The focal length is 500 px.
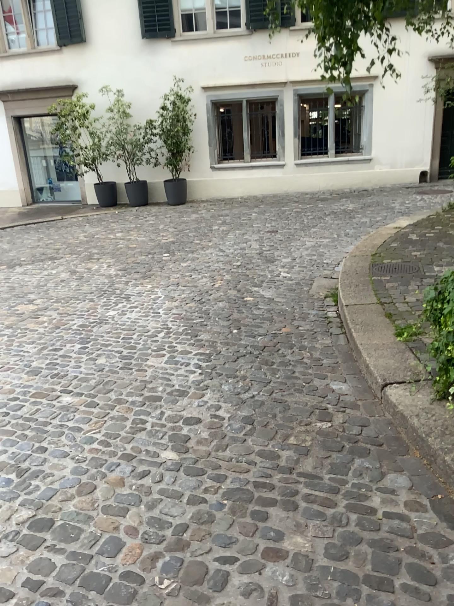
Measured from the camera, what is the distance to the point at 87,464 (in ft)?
8.09

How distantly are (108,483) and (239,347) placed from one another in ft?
5.25

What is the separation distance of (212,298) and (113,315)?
0.96 m

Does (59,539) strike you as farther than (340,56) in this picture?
No

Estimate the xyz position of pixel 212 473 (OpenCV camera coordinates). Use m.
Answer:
(-0.06, 0.82, 2.32)

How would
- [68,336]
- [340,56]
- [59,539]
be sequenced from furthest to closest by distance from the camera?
[68,336] → [340,56] → [59,539]

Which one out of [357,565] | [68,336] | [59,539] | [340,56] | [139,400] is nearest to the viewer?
[357,565]

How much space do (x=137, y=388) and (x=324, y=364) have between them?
4.04ft

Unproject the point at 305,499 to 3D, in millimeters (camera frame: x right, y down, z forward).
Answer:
(330, 848, 2094)

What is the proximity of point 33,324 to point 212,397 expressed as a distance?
7.61 feet

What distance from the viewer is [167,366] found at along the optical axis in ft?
11.4

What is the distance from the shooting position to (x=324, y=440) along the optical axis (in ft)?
8.18

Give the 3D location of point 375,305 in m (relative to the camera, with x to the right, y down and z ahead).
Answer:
(1.19, 0.07, 3.99)

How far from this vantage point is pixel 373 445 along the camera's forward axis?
7.93 feet

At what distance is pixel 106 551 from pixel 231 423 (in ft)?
3.22

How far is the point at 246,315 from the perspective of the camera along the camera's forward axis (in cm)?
438

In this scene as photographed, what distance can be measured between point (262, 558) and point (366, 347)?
1.77m

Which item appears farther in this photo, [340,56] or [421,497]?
[340,56]

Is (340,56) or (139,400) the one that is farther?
(139,400)

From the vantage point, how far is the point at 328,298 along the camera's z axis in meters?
4.71

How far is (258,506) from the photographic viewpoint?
2080 mm

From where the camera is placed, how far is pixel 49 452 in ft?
8.50

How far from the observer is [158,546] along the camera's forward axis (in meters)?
1.92
